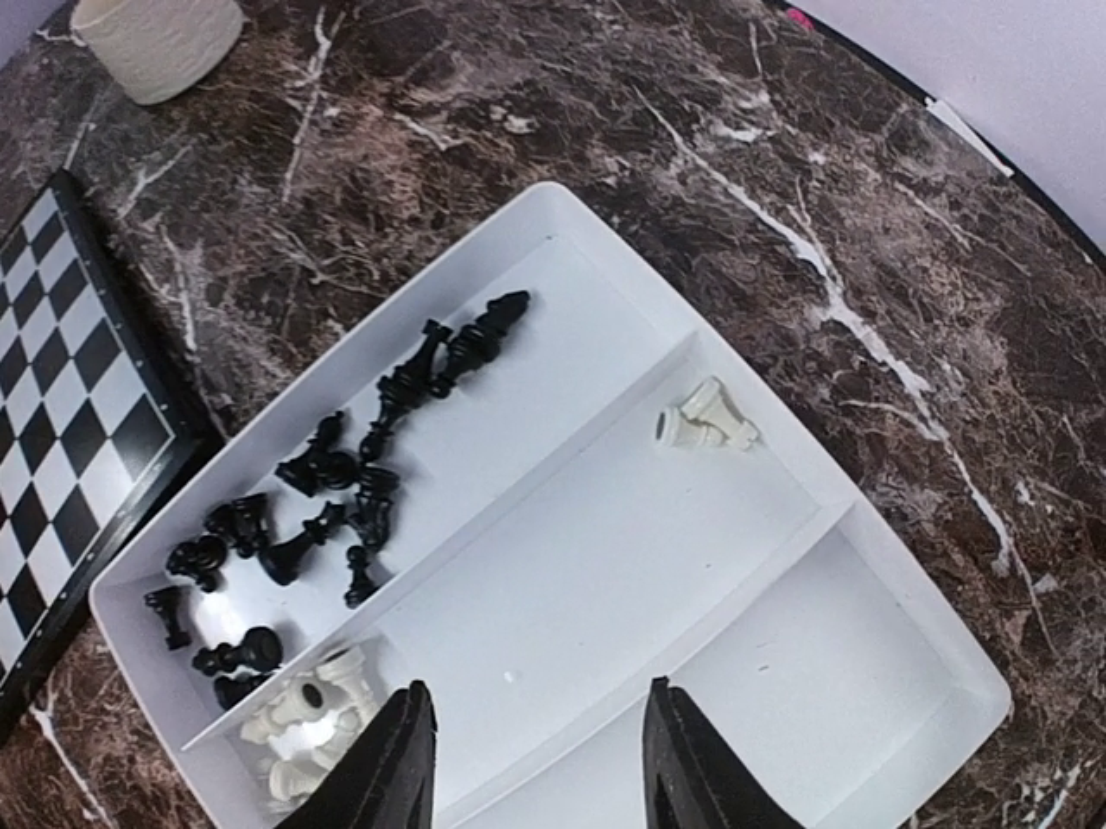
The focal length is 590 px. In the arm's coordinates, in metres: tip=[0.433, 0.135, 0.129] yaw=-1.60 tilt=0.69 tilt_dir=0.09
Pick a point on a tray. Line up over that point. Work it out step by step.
Tray: at (571, 560)
Going straight down, the gripper lands at: (570, 632)
Offset right in the image ≈ 0.000 m
Offset up in the image ≈ 0.027 m
Image right, in the arm's axes = (cos(yaw), sin(yaw)) = (cos(-1.60), sin(-1.60)) = (-0.029, -1.000)
Image up, in the arm's axes = (-sin(yaw), cos(yaw)) = (1.000, -0.029)
Move = offset right × image right + offset up × image up = 0.000 × (-0.029, -1.000) + 0.027 × (1.000, -0.029) = (0.027, -0.001) m
Goal = tip + move = (0.433, 0.135) + (0.027, -0.001) = (0.460, 0.134) m
Length of the move = √(0.027² + (-0.001)²) = 0.027 m
Lined up before the move (within 0.02 m)? 0.027 ≥ 0.02, so no
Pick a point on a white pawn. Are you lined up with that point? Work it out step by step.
White pawn: at (343, 672)
Going straight down, the gripper lands at: (570, 632)
Offset right in the image ≈ -0.085 m
Offset up in the image ≈ -0.019 m
Image right, in the arm's axes = (cos(yaw), sin(yaw)) = (cos(-1.60), sin(-1.60)) = (-0.029, -1.000)
Image up, in the arm's axes = (-sin(yaw), cos(yaw)) = (1.000, -0.029)
Move = offset right × image right + offset up × image up = -0.085 × (-0.029, -1.000) + (-0.019) × (1.000, -0.029) = (-0.017, 0.086) m
Goal = tip + move = (0.433, 0.135) + (-0.017, 0.086) = (0.416, 0.221) m
Length of the move = √((-0.017)² + 0.086²) = 0.088 m
Lined up (within 0.02 m)? 0.088 ≥ 0.02, so no
